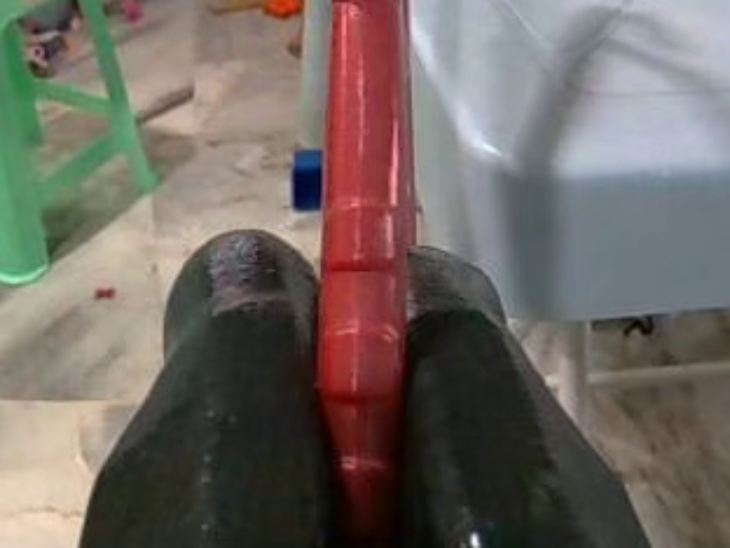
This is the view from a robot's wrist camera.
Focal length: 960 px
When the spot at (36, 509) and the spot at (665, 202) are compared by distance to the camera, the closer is the spot at (665, 202).
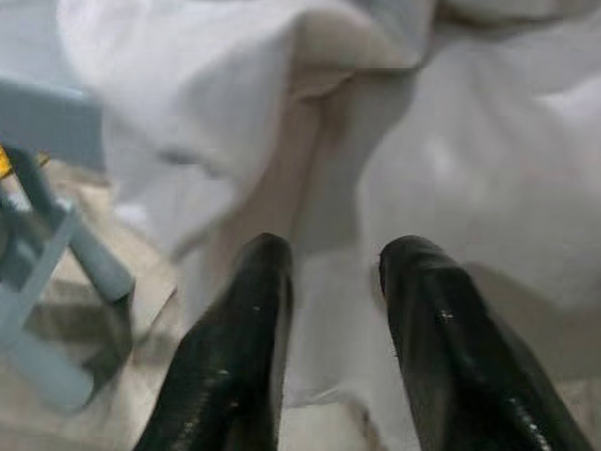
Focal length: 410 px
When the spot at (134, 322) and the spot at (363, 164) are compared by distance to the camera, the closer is the spot at (363, 164).
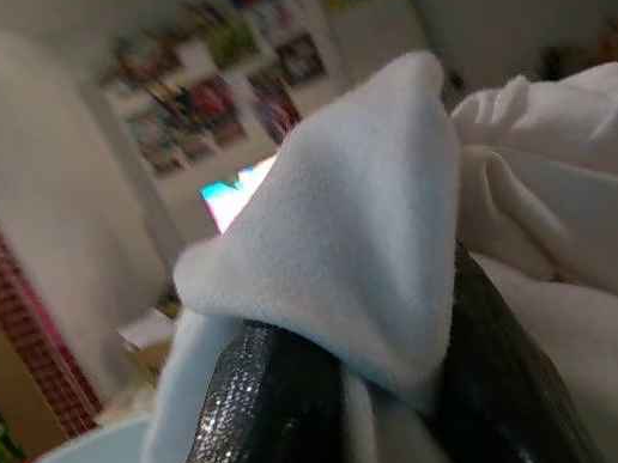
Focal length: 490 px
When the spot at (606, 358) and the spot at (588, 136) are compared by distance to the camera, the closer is the spot at (606, 358).
